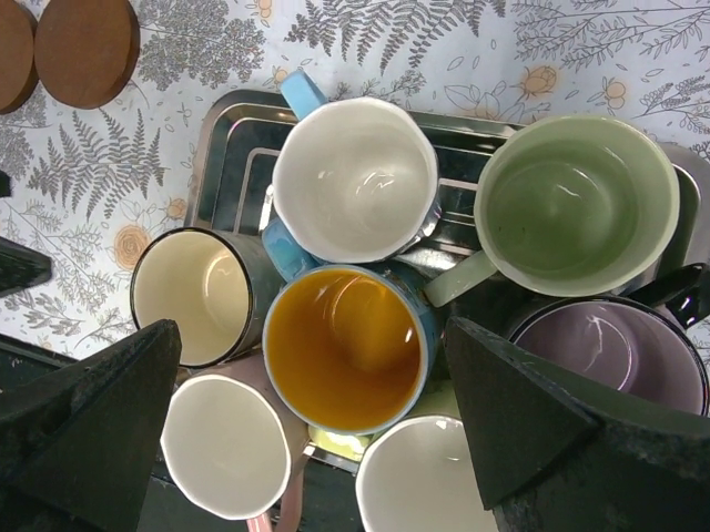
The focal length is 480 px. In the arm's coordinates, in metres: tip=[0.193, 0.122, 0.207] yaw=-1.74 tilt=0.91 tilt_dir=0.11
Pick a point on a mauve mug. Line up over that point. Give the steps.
Mauve mug: at (615, 338)
Where the gripper would land: (411, 293)
Error right in the picture ≈ 0.124 m
Error up in the picture ≈ -0.025 m
Picture right, in the arm's axes = (cos(yaw), sin(yaw)) = (cos(-1.74), sin(-1.74)) = (-0.168, -0.986)
Picture up, in the arm's axes = (-sin(yaw), cos(yaw)) = (0.986, -0.168)
Move = error right × picture right + error up × picture up = 0.124 × (-0.168, -0.986) + (-0.025) × (0.986, -0.168) = (-0.045, -0.118) m
New position = tip + move = (0.193, 0.122) + (-0.045, -0.118) = (0.148, 0.004) m
Length of the move = √((-0.045)² + (-0.118)²) = 0.126 m
Already lined up (within 0.02 m)? 0.126 ≥ 0.02, so no
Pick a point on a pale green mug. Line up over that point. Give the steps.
Pale green mug: at (575, 210)
Where the gripper would land: (411, 293)
Error right in the picture ≈ 0.103 m
Error up in the picture ≈ 0.054 m
Picture right, in the arm's axes = (cos(yaw), sin(yaw)) = (cos(-1.74), sin(-1.74)) = (-0.168, -0.986)
Picture up, in the arm's axes = (-sin(yaw), cos(yaw)) = (0.986, -0.168)
Move = error right × picture right + error up × picture up = 0.103 × (-0.168, -0.986) + 0.054 × (0.986, -0.168) = (0.036, -0.111) m
New position = tip + move = (0.193, 0.122) + (0.036, -0.111) = (0.229, 0.011) m
Length of the move = √(0.036² + (-0.111)²) = 0.117 m
Already lined up (within 0.02 m)? 0.117 ≥ 0.02, so no
